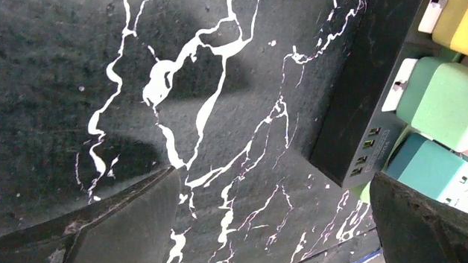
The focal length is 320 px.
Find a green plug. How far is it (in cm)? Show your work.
Pixel: (451, 102)
Edge pixels: (432, 138), (467, 67)
Size in the image = sqrt((467 - 432)^2 + (138 - 67)^2) = 79 px
True size: about 4.2 cm
Distance from the camera = focal length * true size / size in the image = 320 * 4.2 / 79 = 17.0 cm
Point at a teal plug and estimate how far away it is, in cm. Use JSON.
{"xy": [428, 169], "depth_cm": 22.8}
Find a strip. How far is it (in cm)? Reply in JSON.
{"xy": [369, 98], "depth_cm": 18.7}
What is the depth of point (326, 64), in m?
0.190
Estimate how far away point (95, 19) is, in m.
0.108
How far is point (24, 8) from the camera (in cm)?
9.5
